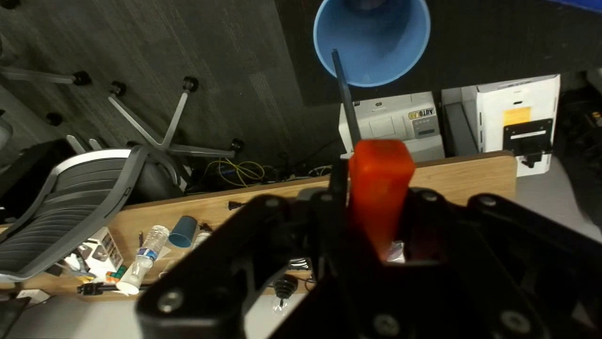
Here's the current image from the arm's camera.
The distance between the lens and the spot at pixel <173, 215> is one hundred seven centimetres.
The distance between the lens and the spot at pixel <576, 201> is one hundred seven centimetres.
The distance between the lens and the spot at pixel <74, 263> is one hundred thirty-two centimetres.
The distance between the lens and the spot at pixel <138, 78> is one hundred eighty-nine centimetres.
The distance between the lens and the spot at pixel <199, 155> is one hundred ninety centimetres.
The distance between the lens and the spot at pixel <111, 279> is one hundred thirty-eight centimetres.
